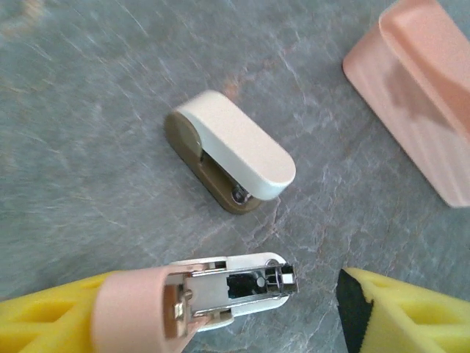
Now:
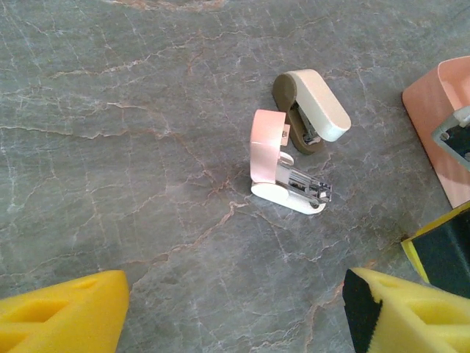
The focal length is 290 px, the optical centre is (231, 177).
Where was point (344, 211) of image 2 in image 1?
[319, 267]
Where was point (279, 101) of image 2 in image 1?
[181, 151]
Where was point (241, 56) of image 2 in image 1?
[101, 99]
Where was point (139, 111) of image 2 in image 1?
out of view
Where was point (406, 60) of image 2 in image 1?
[334, 18]
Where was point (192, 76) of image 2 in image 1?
[14, 171]
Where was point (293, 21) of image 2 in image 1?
[170, 12]
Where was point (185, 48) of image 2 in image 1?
out of view
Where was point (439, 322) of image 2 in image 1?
on the gripper
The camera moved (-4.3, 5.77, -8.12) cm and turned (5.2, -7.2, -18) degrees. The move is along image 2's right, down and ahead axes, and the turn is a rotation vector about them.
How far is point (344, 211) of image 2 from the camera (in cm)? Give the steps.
Match in image 1: (319, 267)
Lens distortion: small
Without the rotation = (319, 267) rotated by (-5.2, 7.2, 18) degrees = (324, 332)
Shift in y = 332 - 211 = 121 px
Pixels from centre = 332 - 177 = 155 px
Depth = (focal length * move down - pixels from centre * move ahead) / shift = (290 * 5.77 - 155 * (-8.12)) / 121 = (1673.3 - (-1258.6)) / 121 = 2931.9 / 121 = 24.2 cm
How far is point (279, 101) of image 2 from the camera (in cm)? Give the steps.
Match in image 1: (181, 151)
Lens distortion: small
Without the rotation = (181, 151) rotated by (-5.2, 7.2, 18) degrees = (224, 169)
Shift in y = 169 - 101 = 68 px
Pixels from centre = 169 - 177 = -8 px
Depth = (focal length * move down - pixels from centre * move ahead) / shift = (290 * 5.77 - (-8) * (-8.12)) / 68 = (1673.3 - 64.96) / 68 = 1608.34 / 68 = 23.7 cm
